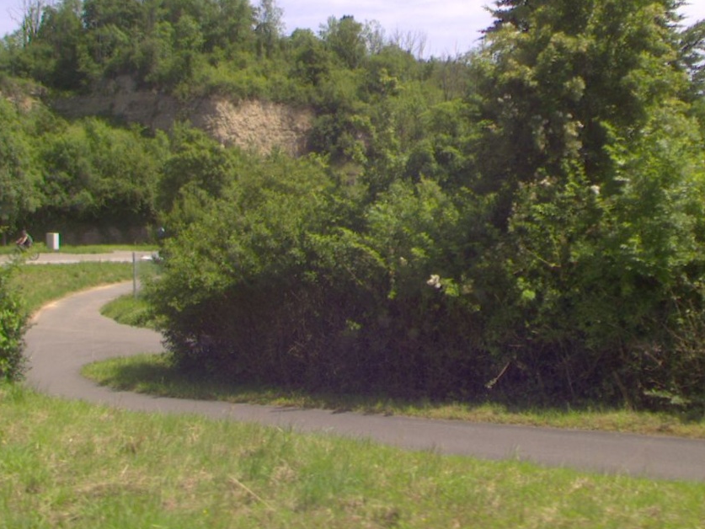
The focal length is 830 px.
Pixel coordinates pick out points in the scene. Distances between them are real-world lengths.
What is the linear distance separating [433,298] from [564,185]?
2729 mm

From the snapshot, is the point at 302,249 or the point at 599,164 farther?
the point at 302,249

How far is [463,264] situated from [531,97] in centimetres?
272

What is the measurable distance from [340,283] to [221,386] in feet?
11.2

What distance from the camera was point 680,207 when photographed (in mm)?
11324

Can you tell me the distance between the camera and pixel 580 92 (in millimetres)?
12733

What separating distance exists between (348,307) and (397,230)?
1.79 meters

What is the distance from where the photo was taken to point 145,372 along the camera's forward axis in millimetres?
18835

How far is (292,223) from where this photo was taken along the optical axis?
15.3 meters

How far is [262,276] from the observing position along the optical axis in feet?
51.1

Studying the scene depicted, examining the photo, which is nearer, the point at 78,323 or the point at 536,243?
the point at 536,243

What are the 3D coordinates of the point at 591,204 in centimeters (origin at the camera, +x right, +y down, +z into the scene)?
(375, -90, 1289)

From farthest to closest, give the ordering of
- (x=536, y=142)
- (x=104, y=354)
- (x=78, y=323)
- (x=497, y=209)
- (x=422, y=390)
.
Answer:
(x=78, y=323) → (x=104, y=354) → (x=497, y=209) → (x=422, y=390) → (x=536, y=142)

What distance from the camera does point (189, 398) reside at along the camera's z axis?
51.3 ft

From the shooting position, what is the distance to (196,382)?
16.7m

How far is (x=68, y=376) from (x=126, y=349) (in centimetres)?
585

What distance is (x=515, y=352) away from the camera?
1251 cm

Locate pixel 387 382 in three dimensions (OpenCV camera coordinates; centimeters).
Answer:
(60, 191, 1391)

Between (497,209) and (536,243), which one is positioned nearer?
(536,243)

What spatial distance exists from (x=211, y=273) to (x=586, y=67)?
26.3 ft

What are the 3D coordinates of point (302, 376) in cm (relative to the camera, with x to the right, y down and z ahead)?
(-90, 197, 1519)

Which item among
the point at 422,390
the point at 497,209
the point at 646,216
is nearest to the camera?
the point at 646,216

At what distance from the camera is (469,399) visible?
12.9 m
